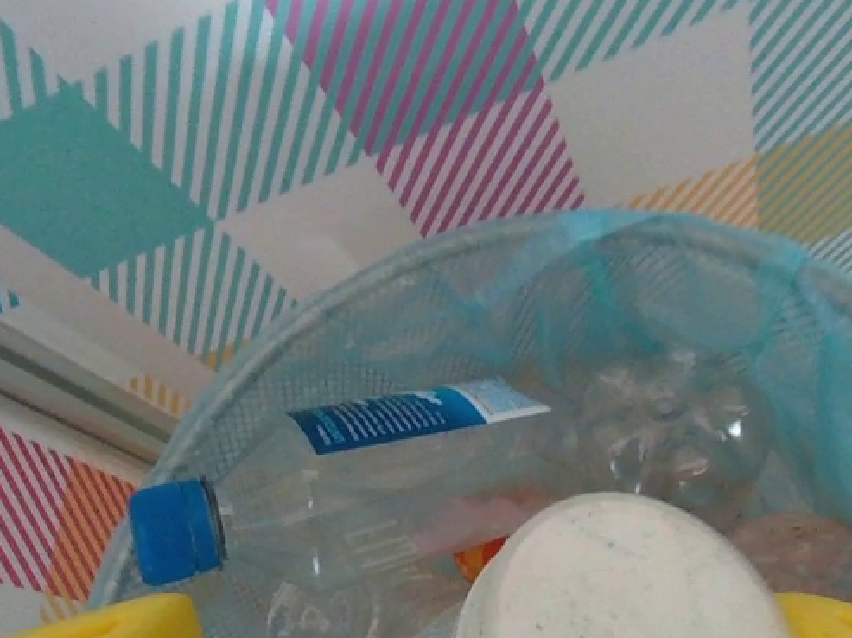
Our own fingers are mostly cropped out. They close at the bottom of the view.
Question: Does the blue cap lie left or right of the jaws? Use a full sentence.
Answer: In the photo, the blue cap is found to the left of the gripper.

Question: Does the blue-capped bottle at [341, 497] lie left or right of the jaws? Use a full sentence.
Answer: In the photo, the blue-capped bottle at [341, 497] is found to the left of the gripper.

Question: Would moving the gripper 28 cm in its pointing direction leave it still before the blue-capped bottle at [341, 497]?
Answer: No.

Question: Along the gripper's pointing direction, how far is the fingertip plane from the blue cap? Use a full sentence.
Answer: To be level with the blue cap, the gripper must still advance 9.5 cm.

